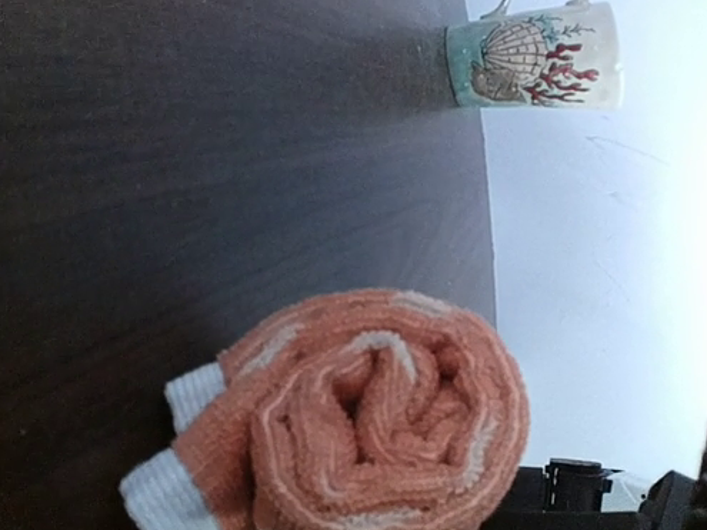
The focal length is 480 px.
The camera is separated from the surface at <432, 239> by twenty-nine centimetres.
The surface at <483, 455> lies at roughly eight centimetres from the camera.
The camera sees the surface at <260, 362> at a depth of nine centimetres.
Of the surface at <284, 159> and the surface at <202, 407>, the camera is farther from the surface at <284, 159>.
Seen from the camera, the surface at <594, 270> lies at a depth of fifty-seven centimetres.
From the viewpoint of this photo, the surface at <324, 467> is eight centimetres away.
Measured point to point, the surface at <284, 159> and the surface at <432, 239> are seventeen centimetres apart.
